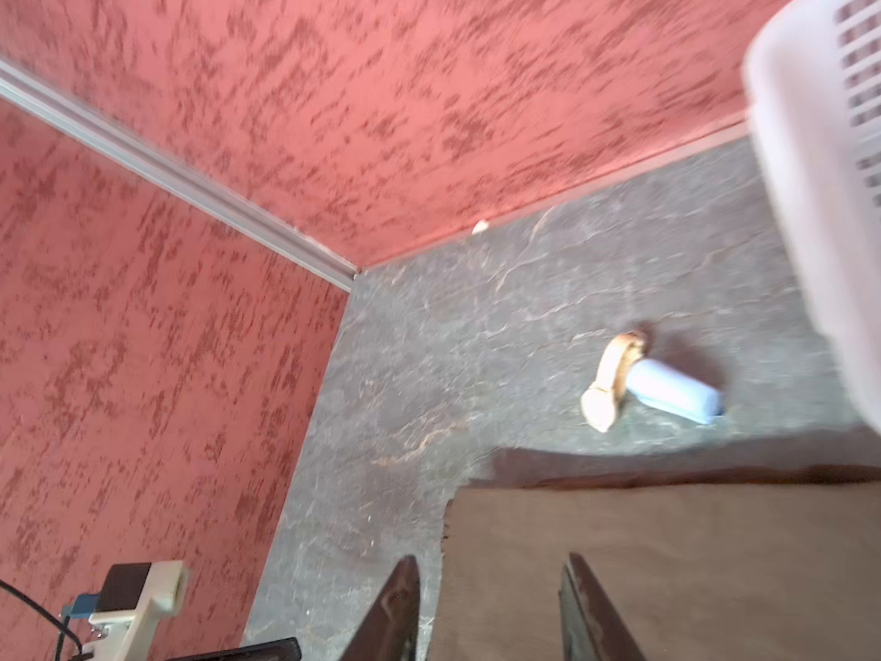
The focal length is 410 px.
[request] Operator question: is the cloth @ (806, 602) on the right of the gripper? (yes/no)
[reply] yes
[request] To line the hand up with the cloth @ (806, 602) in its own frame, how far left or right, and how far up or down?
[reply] right by 165 mm, down by 114 mm
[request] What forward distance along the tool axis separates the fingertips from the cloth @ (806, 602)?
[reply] 68 mm
